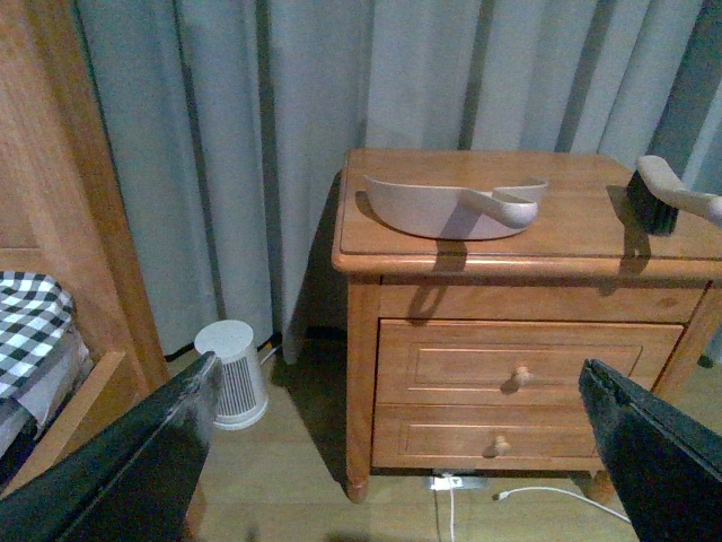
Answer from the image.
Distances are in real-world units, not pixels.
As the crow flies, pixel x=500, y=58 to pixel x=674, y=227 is 37.4 centimeters.
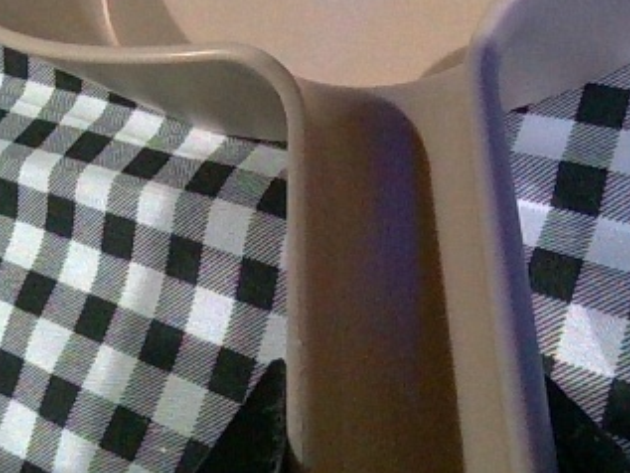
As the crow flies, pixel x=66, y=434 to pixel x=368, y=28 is 11.8 centimeters.
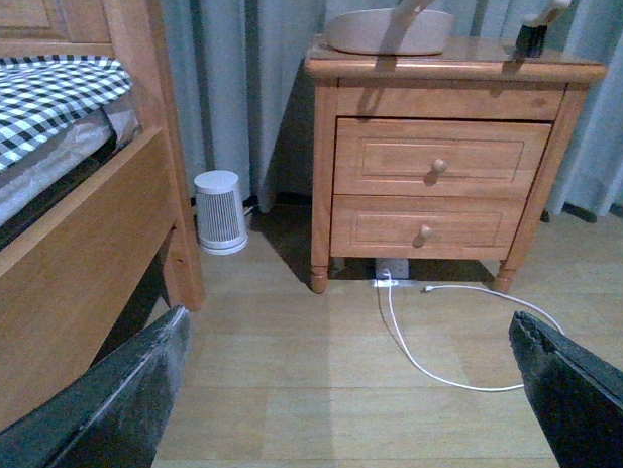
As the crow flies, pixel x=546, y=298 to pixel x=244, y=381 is 68.1 centimeters.
